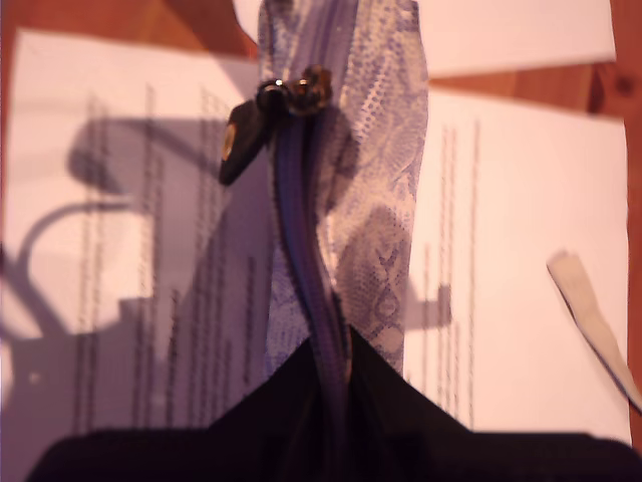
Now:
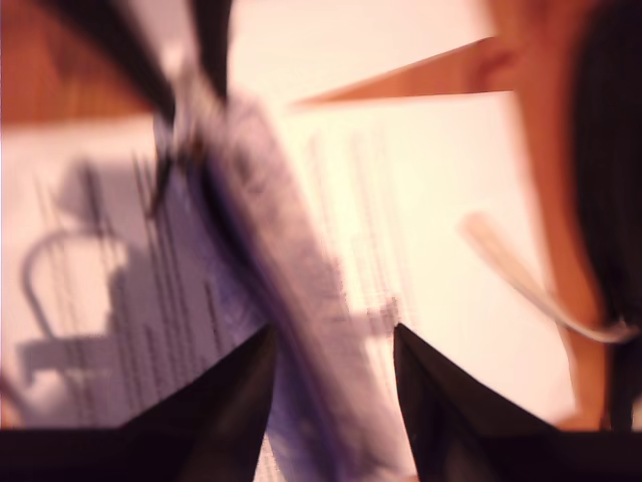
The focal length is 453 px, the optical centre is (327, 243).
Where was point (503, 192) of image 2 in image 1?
[601, 237]
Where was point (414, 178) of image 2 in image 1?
[511, 196]
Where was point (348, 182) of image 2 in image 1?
[437, 181]
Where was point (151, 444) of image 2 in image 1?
on the gripper
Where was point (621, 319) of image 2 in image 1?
out of view
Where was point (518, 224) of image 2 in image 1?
[607, 278]
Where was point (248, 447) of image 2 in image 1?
on the gripper
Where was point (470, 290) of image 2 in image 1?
[538, 339]
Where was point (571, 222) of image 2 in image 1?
out of view
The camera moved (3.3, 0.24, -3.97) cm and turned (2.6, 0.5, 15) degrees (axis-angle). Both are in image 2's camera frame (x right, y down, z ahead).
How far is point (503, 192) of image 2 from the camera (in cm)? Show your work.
Same point in image 1: (601, 237)
Lens distortion: small
Without the rotation = (601, 237) rotated by (-2.6, -0.5, -15) degrees = (587, 188)
Disparity in x = 587 - 503 = 84 px
Pixels from centre = 587 - 327 = 260 px
Depth = (focal length × move right - pixels from centre × move ahead) / disparity = (453 × 3.3 - 260 × (-3.97)) / 84 = (1494.9 - (-1032.2)) / 84 = 2527.1 / 84 = 30.1 cm
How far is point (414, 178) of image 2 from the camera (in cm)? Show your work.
Same point in image 1: (511, 196)
Lens distortion: small
Without the rotation = (511, 196) rotated by (-2.6, -0.5, -15) degrees = (490, 172)
Disparity in x = 490 - 414 = 76 px
Pixels from centre = 490 - 327 = 163 px
Depth = (focal length × move right - pixels from centre × move ahead) / disparity = (453 × 3.3 - 163 × (-3.97)) / 76 = (1494.9 - (-647.11)) / 76 = 2142.01 / 76 = 28.2 cm
